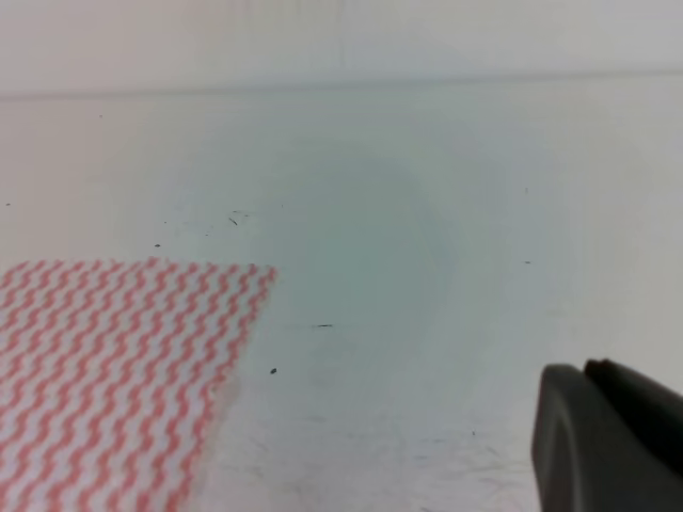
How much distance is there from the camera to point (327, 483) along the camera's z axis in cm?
29.7

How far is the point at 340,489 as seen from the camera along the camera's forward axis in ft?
0.966

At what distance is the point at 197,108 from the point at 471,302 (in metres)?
0.420

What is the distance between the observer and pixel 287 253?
0.454 meters

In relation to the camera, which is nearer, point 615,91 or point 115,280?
point 115,280

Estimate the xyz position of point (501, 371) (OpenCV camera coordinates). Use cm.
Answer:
(9.1, 5.1, 34.6)

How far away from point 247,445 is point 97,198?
1.002 feet

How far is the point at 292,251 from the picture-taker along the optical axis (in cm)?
45.6

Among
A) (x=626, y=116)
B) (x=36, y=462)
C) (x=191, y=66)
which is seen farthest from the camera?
(x=191, y=66)

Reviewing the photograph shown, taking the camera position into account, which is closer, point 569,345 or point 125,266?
point 569,345

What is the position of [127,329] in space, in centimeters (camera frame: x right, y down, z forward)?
(-12.3, 3.3, 39.8)

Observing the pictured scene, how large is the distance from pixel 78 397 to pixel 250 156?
0.299 metres

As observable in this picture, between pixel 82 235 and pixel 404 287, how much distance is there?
0.823 ft

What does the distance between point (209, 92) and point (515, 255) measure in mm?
436

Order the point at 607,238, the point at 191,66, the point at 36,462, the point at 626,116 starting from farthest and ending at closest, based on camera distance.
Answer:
the point at 191,66 > the point at 626,116 > the point at 607,238 > the point at 36,462

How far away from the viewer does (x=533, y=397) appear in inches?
12.96

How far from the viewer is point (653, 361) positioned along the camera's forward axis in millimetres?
344

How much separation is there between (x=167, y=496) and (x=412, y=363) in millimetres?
143

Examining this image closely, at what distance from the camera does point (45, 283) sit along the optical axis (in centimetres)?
44.4

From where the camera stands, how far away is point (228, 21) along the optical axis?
0.690 meters

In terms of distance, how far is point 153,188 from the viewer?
54.9 cm

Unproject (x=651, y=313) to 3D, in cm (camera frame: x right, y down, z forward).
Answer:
(18.5, 2.2, 37.5)

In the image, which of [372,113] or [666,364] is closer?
[666,364]
